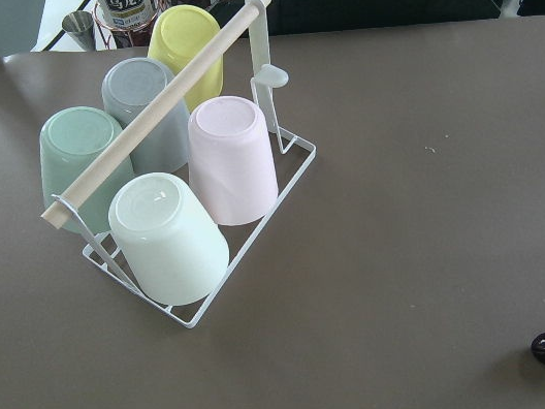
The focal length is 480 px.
### Which is nearer to the camera, would you say: the spot at pixel x=255, y=180 or the spot at pixel x=471, y=7?
The spot at pixel x=255, y=180.

### From this vantage point, how far off is the spot at pixel x=316, y=183? In cm, please. A rough figure will do.
Roughly 51 centimeters.

### Verify: the spot at pixel x=49, y=69 has smaller depth from the camera than the spot at pixel x=460, y=168. Reply YES or NO.
NO.

### Distance of the spot at pixel x=162, y=354 from the lens? In cm, please. A rough figure will do.
Roughly 43 centimeters.

### What is the depth value of the spot at pixel x=520, y=242? In cm, please. A rough figure will do.
Roughly 47 centimeters.

### Estimate the distance that separates the spot at pixel x=49, y=69 and the spot at pixel x=520, y=242. In cm, please. A rough figure will do.
Roughly 57 centimeters.

